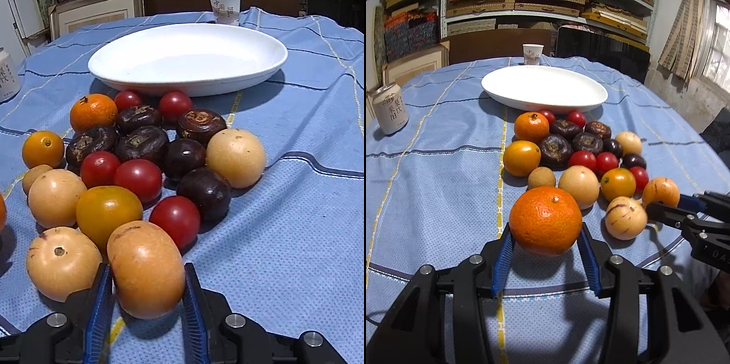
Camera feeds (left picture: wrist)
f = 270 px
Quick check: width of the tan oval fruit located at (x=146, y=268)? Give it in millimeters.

Approximately 30 mm

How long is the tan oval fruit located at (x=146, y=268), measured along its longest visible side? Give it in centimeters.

Approximately 4.3 cm

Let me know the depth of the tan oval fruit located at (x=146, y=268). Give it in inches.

Approximately 4.0 in

